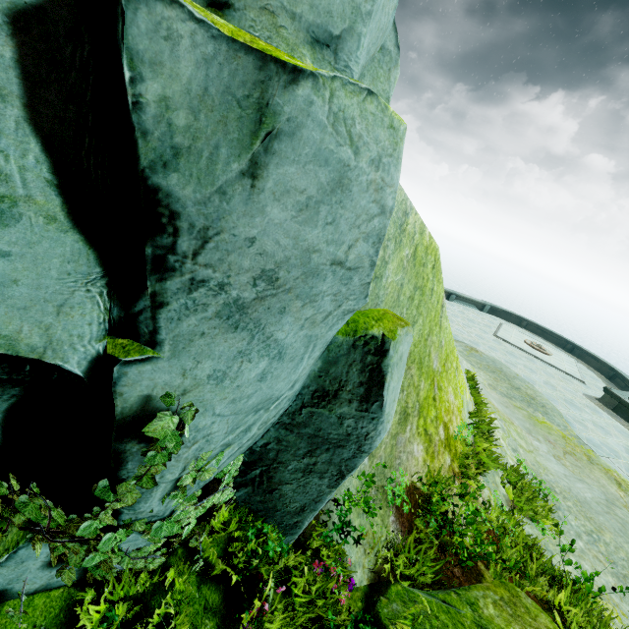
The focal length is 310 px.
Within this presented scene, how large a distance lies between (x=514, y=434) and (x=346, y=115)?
10521 mm

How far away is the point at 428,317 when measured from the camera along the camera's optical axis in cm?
555

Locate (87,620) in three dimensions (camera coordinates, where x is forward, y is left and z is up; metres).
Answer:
(2.45, 1.76, -2.38)

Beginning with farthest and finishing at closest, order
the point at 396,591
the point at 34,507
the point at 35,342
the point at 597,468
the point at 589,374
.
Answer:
the point at 589,374, the point at 597,468, the point at 396,591, the point at 34,507, the point at 35,342

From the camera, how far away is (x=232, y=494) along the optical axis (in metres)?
3.54

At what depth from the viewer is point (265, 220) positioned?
187 cm

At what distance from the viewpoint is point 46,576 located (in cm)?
258

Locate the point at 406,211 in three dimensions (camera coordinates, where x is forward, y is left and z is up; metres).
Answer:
(5.05, -1.47, 1.65)

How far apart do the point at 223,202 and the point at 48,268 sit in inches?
40.0

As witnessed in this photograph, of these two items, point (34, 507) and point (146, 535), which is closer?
point (34, 507)

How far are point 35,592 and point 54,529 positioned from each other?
689 millimetres

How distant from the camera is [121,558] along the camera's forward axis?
2770 mm

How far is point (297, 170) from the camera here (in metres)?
1.81

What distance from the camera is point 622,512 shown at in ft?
27.2

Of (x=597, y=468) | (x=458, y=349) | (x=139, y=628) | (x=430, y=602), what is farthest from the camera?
(x=458, y=349)

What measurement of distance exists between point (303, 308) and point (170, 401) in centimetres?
109

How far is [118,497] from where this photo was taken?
2297mm

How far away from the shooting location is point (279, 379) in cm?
271

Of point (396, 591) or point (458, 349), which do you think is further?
point (458, 349)

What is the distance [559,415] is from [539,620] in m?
11.8

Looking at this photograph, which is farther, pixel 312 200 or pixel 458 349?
pixel 458 349

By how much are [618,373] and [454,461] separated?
24.9m

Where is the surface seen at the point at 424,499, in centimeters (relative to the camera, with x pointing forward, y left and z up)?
(492, -171, -290)
